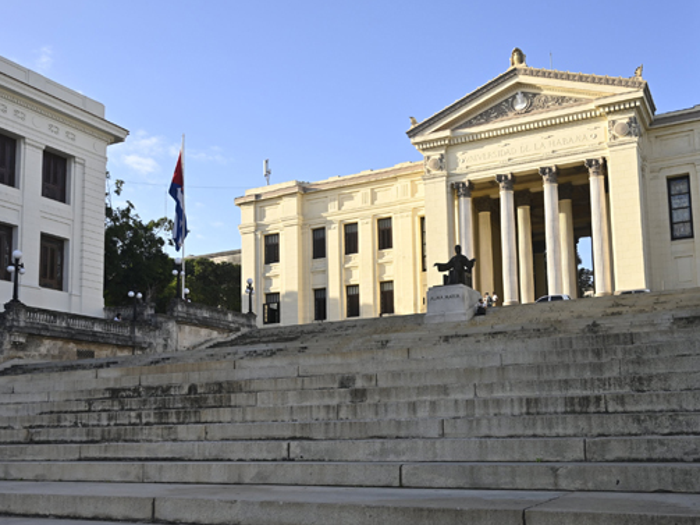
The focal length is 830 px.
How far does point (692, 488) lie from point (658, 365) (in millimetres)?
3533

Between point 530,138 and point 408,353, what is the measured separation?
100 ft

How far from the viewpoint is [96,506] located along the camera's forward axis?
21.1 ft

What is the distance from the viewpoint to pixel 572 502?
16.4 feet

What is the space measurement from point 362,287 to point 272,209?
25.6ft

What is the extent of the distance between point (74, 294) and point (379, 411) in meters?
27.8

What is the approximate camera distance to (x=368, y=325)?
79.2ft

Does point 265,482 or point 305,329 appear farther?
point 305,329

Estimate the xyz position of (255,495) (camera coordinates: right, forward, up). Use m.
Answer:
(-0.71, 6.15, -1.74)

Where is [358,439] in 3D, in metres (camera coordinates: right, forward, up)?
(0.08, 7.96, -1.71)

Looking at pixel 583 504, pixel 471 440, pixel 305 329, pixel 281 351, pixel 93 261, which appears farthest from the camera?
pixel 93 261

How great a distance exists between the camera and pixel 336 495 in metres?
6.03

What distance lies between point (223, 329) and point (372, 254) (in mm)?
18567

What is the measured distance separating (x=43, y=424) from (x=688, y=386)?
808cm

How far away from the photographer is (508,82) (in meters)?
40.5

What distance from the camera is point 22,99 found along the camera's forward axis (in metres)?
32.7

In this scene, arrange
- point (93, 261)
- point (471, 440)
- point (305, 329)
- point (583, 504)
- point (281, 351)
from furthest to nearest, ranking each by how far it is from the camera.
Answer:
1. point (93, 261)
2. point (305, 329)
3. point (281, 351)
4. point (471, 440)
5. point (583, 504)

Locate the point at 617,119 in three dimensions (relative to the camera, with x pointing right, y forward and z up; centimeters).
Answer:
(1235, 3824, 662)

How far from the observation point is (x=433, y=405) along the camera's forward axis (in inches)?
326

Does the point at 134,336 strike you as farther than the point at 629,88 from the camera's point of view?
No

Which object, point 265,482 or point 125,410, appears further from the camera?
point 125,410

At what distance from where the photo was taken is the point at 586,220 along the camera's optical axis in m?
47.0

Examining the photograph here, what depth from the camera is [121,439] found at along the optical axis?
32.0 ft
